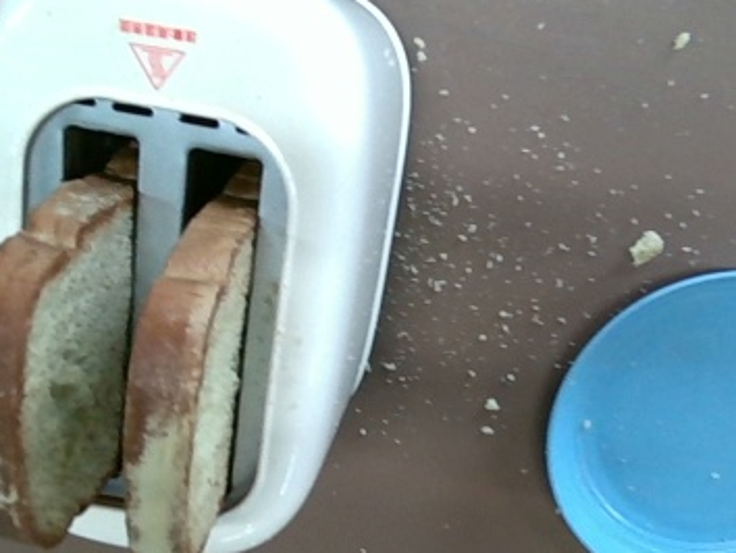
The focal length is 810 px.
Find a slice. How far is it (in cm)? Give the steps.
Pixel: (38, 377)
Edges: (26, 540), (54, 192)
Span in the image = sqrt((54 - 26)^2 + (540 - 192)^2) = 349 px
Real span ≈ 10.5 cm
Distance = focal length * real span / span in the image = 810 * 10.5 / 349 = 24.4 cm
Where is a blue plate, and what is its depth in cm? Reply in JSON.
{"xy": [732, 423], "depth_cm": 45.7}
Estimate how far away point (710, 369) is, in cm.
44.7
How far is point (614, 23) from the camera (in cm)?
39.7
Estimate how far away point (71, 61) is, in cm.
25.2
